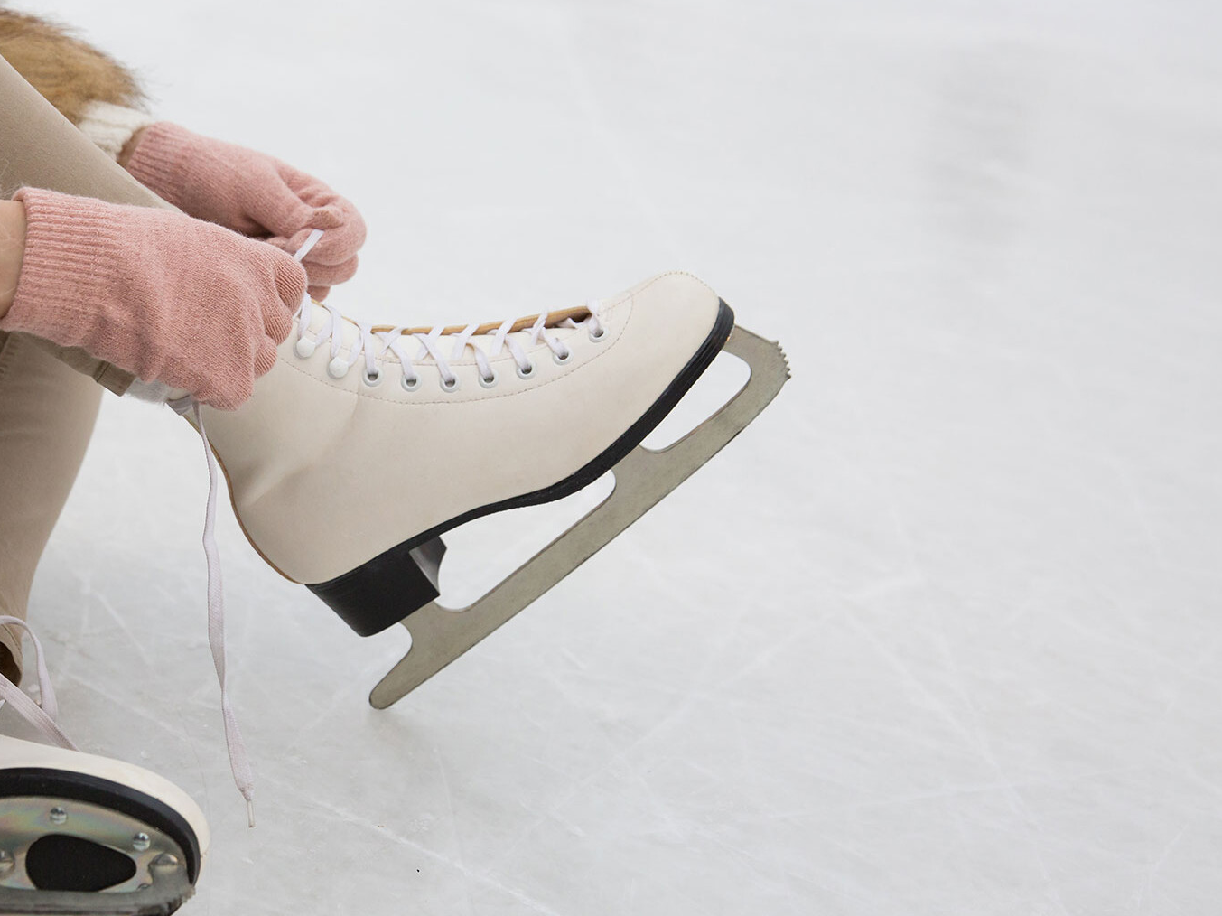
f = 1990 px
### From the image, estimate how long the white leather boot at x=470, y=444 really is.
286 millimetres

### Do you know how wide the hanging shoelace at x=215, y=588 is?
8 millimetres

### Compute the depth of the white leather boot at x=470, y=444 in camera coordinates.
1018 millimetres

